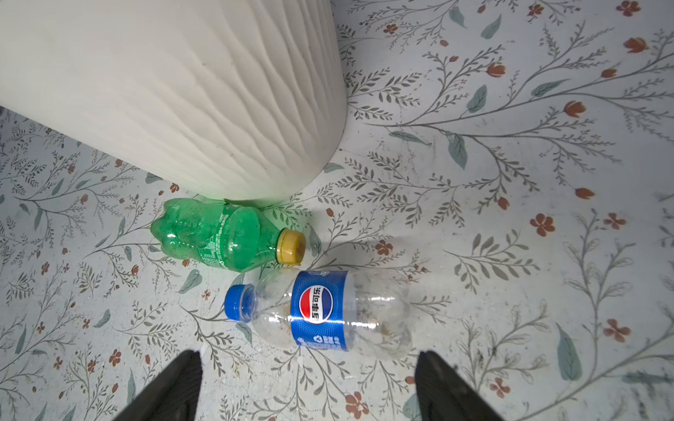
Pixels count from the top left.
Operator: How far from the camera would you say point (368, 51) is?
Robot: 34.1 cm.
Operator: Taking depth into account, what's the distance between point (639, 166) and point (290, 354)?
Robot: 32.2 cm.
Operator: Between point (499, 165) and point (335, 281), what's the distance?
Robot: 17.9 cm.
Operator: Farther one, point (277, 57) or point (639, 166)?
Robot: Point (639, 166).
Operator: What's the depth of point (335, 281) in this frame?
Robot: 21.9 cm.
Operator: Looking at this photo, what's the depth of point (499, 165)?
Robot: 27.0 cm.
